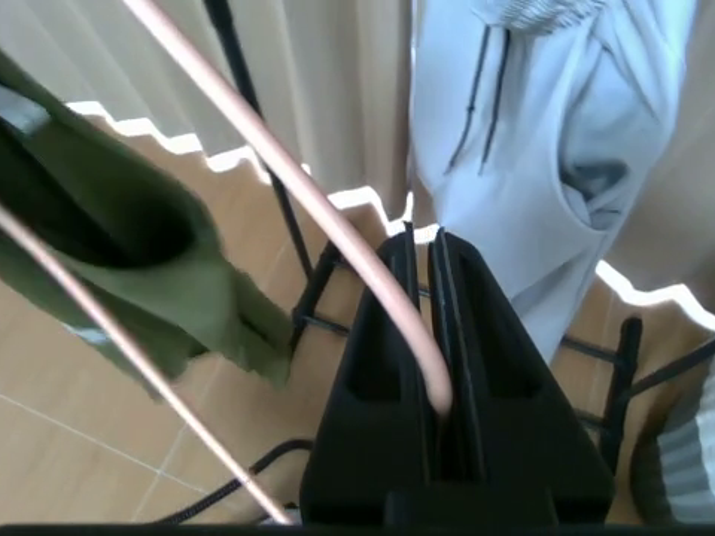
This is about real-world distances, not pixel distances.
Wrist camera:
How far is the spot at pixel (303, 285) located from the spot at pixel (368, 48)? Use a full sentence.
Between the spot at pixel (303, 285) and the spot at pixel (368, 48), the distance is 56.8 cm.
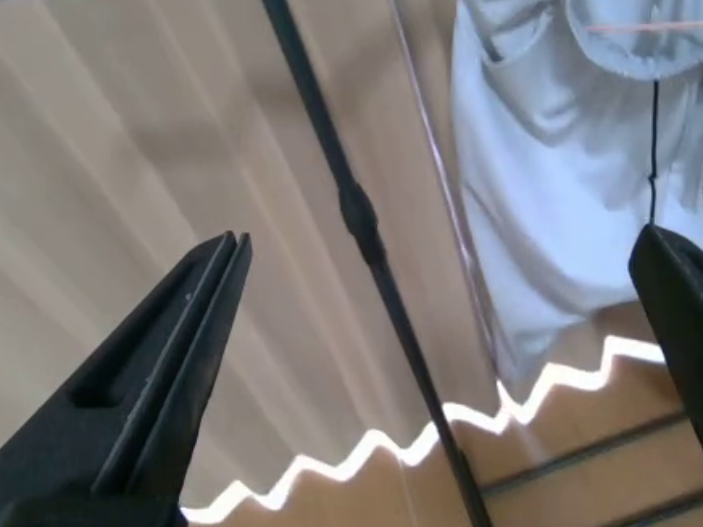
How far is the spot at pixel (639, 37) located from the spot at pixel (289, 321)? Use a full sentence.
Between the spot at pixel (639, 37) and the spot at pixel (289, 321), the distance is 66.3 cm.
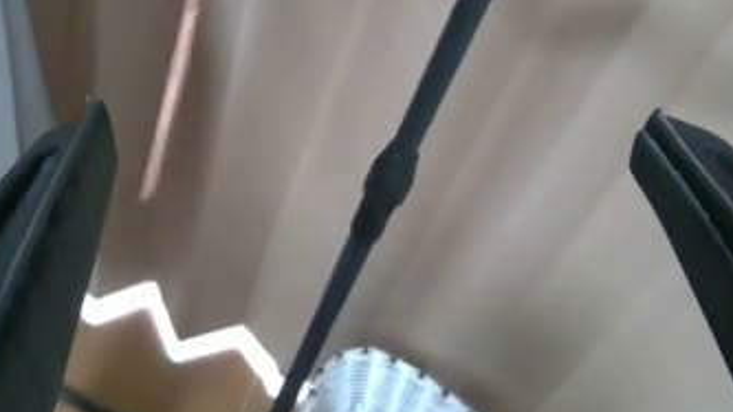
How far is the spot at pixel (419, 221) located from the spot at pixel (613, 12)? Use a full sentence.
Between the spot at pixel (419, 221) and the spot at pixel (613, 12), the distance is 34.4 cm.
